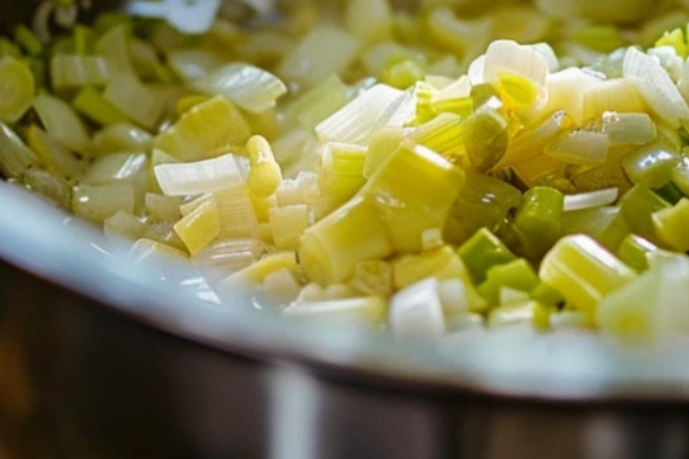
What distance is the white onion piece at (202,175) from the camera at? Use meters. Round it. Format: JSON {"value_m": 0.41}
